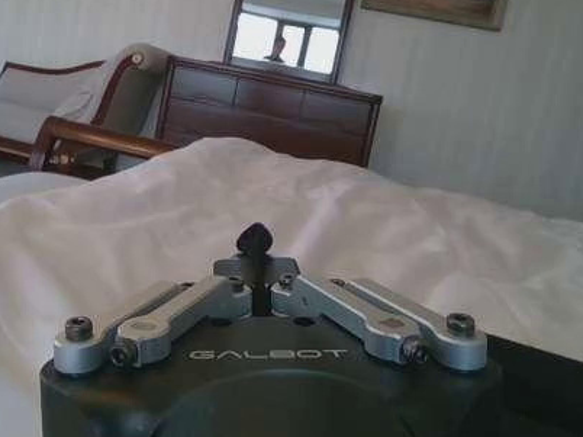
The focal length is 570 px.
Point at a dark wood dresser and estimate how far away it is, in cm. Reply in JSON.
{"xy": [293, 115], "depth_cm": 304.3}
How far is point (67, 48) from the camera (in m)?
3.717
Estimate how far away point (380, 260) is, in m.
0.613
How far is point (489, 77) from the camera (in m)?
3.328
